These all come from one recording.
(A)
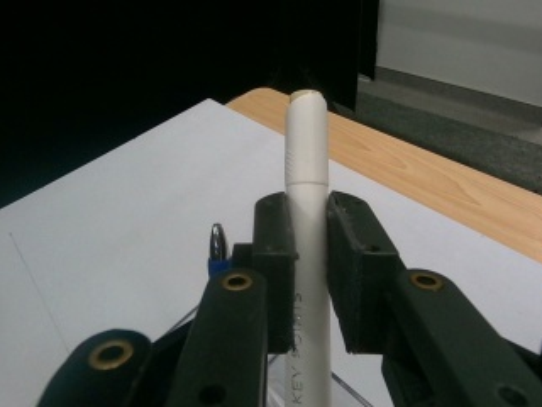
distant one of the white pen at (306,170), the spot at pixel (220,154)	the spot at pixel (220,154)
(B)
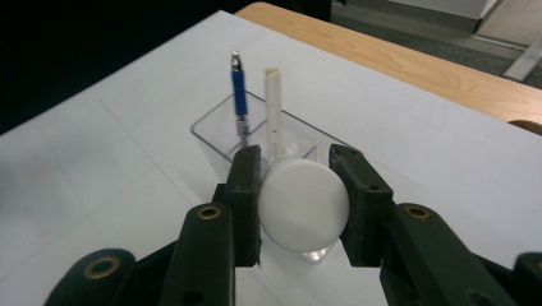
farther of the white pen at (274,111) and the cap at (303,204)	the white pen
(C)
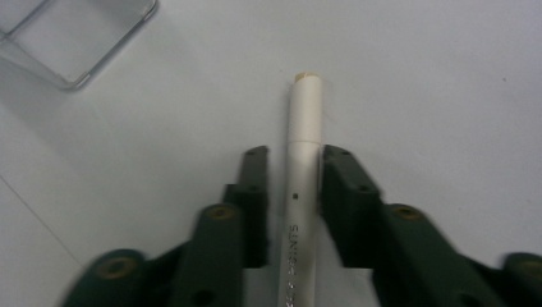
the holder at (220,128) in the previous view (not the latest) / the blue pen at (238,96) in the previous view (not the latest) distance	3.3 cm
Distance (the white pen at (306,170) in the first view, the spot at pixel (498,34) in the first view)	158.7 cm
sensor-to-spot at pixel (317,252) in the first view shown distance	9.8 cm
